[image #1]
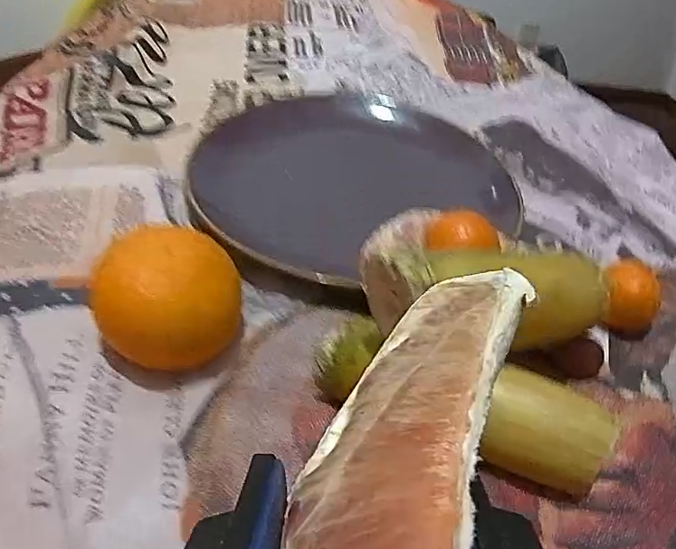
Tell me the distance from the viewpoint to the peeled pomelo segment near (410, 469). Maybe 8.9 cm.
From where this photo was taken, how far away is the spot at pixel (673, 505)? About 17.5 cm.
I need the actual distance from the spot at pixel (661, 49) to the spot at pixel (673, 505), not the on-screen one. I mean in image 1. It's about 242.2 cm.
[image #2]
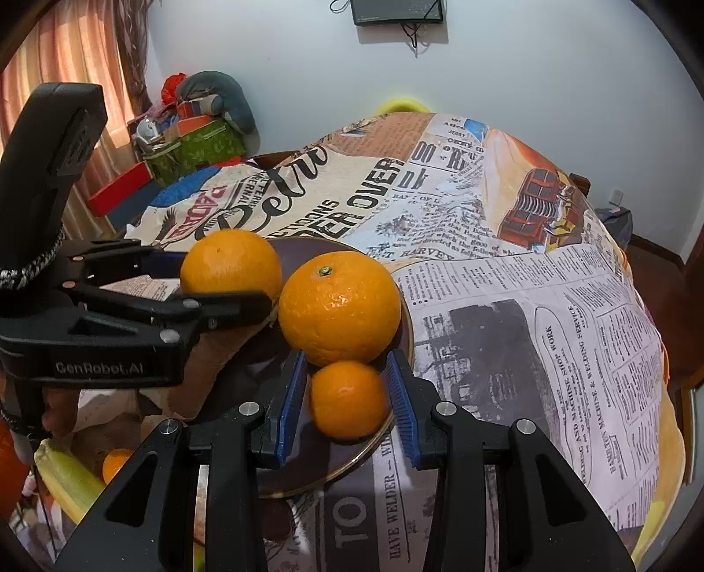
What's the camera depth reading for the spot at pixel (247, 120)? It's roughly 128.5 cm from the lens.
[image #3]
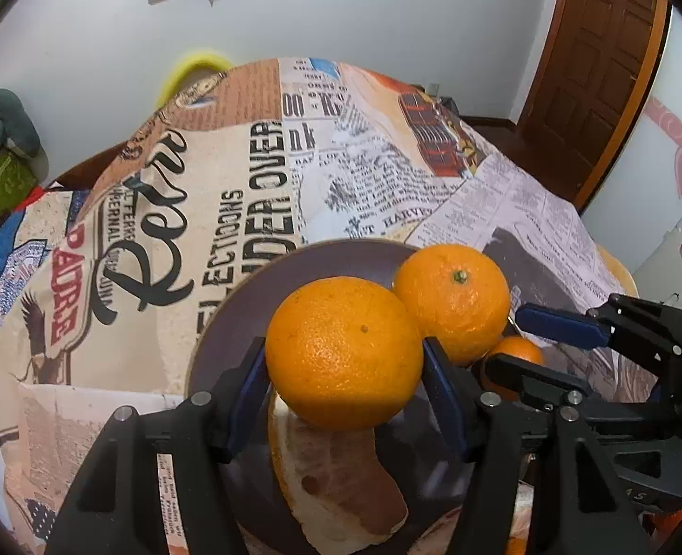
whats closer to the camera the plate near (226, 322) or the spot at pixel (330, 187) The plate near (226, 322) is closest.
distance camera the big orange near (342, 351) Its depth is about 9.0 cm.
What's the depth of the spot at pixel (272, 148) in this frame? Somewhere near 30.7 cm.
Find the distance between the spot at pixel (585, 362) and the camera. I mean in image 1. It's about 22.8 cm away.
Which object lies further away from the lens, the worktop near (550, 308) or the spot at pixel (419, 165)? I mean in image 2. The spot at pixel (419, 165) is farther.
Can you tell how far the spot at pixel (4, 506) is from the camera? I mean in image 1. Somewhere near 16.0 cm.
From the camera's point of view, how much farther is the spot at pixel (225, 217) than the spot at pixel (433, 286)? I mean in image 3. By about 12.0 cm.
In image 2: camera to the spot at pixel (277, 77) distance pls The spot at pixel (277, 77) sits about 110.8 cm away.
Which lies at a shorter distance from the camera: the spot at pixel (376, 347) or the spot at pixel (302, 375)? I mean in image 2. That would be the spot at pixel (302, 375).
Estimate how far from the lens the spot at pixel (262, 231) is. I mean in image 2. 29.9 cm or so.
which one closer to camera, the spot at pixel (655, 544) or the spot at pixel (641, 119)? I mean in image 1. the spot at pixel (655, 544)
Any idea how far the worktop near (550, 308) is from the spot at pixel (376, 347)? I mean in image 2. Best guess: 13.9 cm.
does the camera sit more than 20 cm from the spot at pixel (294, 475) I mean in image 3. no
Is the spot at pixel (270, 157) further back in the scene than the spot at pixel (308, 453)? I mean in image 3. yes
